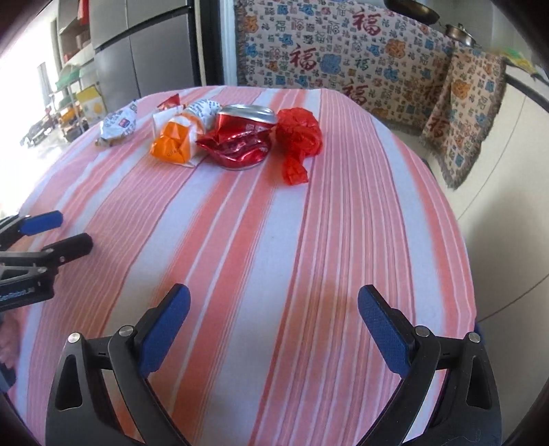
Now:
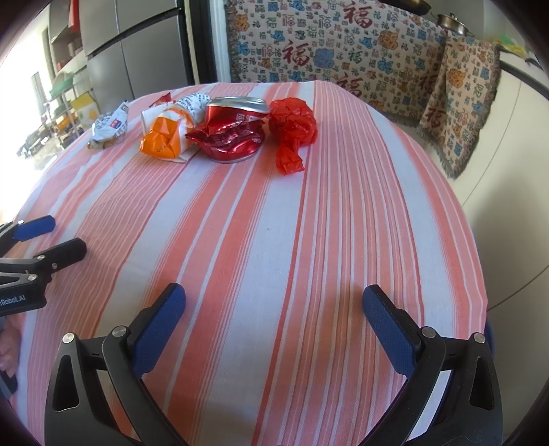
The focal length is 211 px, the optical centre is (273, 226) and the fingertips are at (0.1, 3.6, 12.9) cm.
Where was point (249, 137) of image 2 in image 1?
[256, 146]
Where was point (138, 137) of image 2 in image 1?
[147, 137]
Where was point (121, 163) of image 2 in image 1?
[130, 163]
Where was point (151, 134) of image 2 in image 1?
[162, 138]
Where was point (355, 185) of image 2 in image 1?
[356, 197]
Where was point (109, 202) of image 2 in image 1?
[118, 202]
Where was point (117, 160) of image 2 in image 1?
[125, 159]
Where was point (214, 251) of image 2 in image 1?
[222, 256]
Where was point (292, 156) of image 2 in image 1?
[297, 168]
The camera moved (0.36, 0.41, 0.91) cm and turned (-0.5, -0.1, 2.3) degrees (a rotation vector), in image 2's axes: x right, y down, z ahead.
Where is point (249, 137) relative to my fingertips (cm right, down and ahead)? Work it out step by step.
Match in image 1: (256, 146)
Lens distortion: small
With the camera's turn undone = (256, 146) rotated by (0.5, 0.1, -2.3) degrees = (253, 145)
Shift in y = 145 - 137 = 8 px, too small to triangulate
Estimated depth ≈ 17.5 cm
Right of the camera ≈ -2.1 cm
Down from the camera ≈ -7.9 cm
Offset = (right, down, depth) - fingertips = (-2.1, -7.9, 17.5) - (0.1, 3.6, 12.9) = (-2.2, -11.5, 4.6) cm
Would closing now pinch that exact spot? no
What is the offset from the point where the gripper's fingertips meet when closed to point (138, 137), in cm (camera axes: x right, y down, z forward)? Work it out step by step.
Match in image 1: (147, 137)
Lens distortion: too large to triangulate
Estimated depth ≈ 22.8 cm
Right of the camera ≈ -18.4 cm
Down from the camera ≈ -12.3 cm
Offset = (right, down, depth) - fingertips = (-18.4, -12.3, 22.8) - (0.1, 3.6, 12.9) = (-18.5, -15.9, 9.9) cm
Would closing now pinch that exact spot? no
